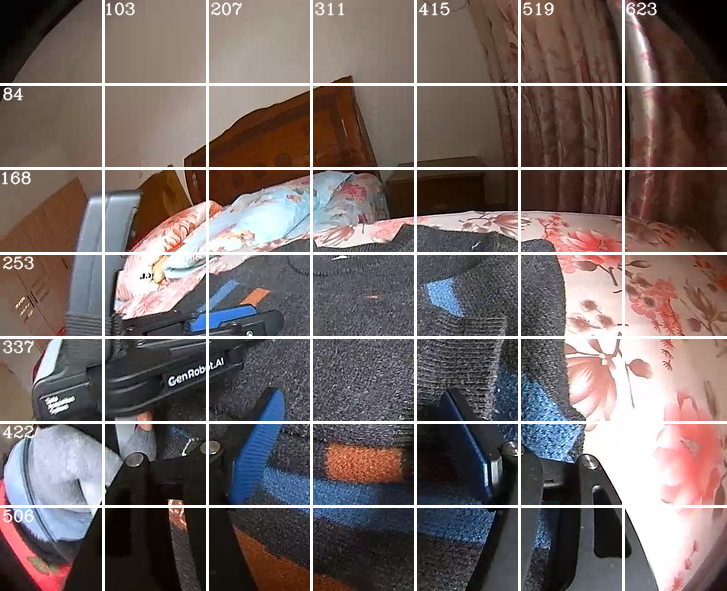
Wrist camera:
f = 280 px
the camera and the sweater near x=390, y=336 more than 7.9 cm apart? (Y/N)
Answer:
Y
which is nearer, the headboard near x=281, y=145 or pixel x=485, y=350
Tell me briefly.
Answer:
Going with pixel x=485, y=350.
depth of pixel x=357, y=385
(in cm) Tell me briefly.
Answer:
It's 14.8 cm away.
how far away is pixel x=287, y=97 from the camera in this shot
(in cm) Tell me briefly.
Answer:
I'd estimate 128.6 cm.
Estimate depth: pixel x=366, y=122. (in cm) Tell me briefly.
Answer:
Depth: 133.0 cm.
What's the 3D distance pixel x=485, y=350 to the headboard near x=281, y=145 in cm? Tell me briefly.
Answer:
179.0 cm or so.
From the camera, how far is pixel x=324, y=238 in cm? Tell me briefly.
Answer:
Its depth is about 36.2 cm.
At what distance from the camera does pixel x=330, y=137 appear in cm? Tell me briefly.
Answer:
136.1 cm from the camera.
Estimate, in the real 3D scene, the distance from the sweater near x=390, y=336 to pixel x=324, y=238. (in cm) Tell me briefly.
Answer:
My estimate is 23.5 cm.
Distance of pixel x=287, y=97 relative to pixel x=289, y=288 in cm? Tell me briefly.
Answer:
Approximately 171.2 cm.
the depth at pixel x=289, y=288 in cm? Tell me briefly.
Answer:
26.9 cm or so.
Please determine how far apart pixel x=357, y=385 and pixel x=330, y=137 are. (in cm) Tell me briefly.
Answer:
Just about 162.2 cm.
